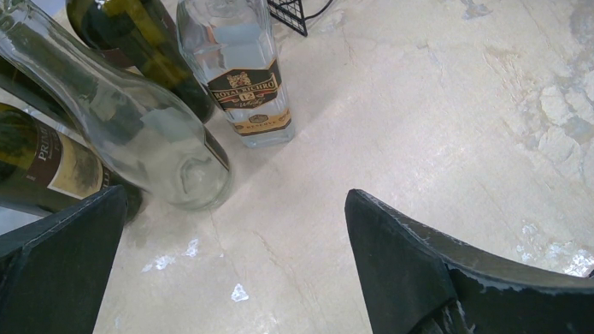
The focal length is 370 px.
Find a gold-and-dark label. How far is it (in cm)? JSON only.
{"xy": [244, 88], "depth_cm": 30.4}
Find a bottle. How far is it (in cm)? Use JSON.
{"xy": [144, 132], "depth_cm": 27.0}
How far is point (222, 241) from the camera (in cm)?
39.3
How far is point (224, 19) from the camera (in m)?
0.245
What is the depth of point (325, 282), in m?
0.357
